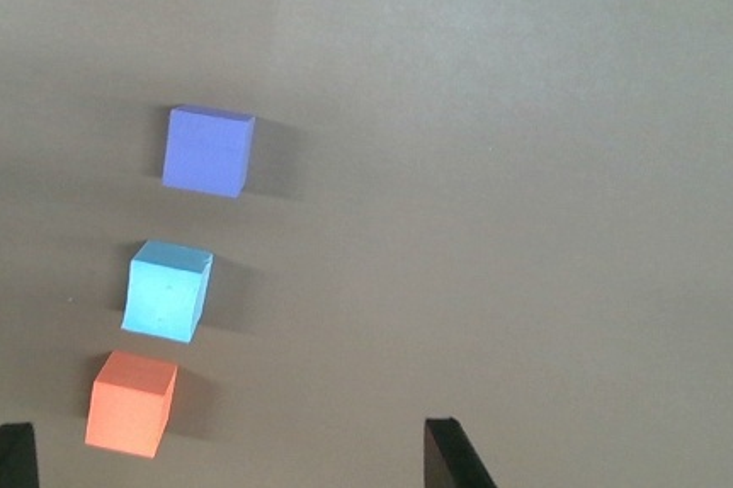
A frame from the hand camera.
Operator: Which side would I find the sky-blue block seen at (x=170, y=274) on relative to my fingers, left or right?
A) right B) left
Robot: B)
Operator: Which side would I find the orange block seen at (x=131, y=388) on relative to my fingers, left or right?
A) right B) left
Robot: B)
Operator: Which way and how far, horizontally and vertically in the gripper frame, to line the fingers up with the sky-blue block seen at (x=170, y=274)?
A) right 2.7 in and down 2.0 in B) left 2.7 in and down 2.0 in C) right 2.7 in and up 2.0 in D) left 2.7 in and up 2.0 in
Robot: B)
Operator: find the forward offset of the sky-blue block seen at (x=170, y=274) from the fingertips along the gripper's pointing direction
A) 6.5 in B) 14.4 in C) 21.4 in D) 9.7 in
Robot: B)
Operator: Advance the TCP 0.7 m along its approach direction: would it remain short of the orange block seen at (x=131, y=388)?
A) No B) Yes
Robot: A)
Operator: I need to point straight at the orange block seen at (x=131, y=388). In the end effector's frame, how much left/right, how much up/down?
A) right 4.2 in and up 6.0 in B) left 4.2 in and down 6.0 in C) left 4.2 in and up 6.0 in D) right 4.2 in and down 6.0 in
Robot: B)
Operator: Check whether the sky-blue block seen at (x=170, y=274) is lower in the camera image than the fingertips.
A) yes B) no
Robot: B)
